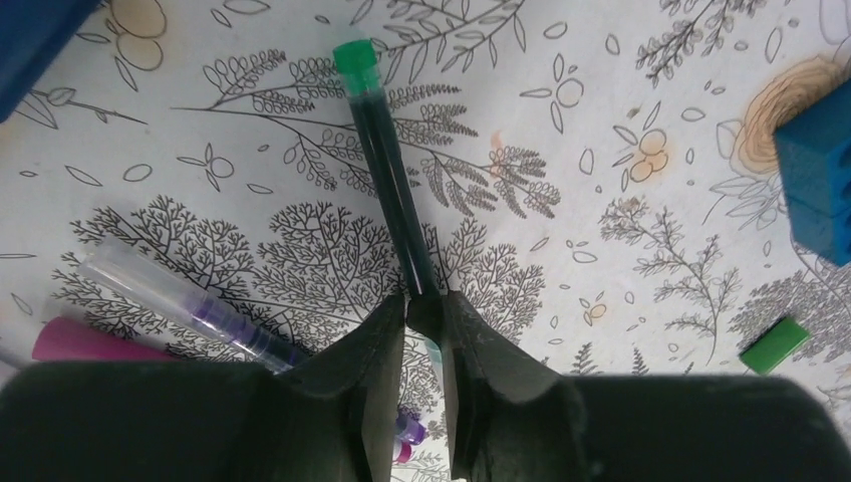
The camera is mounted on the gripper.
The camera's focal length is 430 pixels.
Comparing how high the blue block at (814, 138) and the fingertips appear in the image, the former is higher.
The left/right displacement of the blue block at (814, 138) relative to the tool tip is 125 mm to the right.
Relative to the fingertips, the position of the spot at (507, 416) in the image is lower.
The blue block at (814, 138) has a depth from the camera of 136 mm.
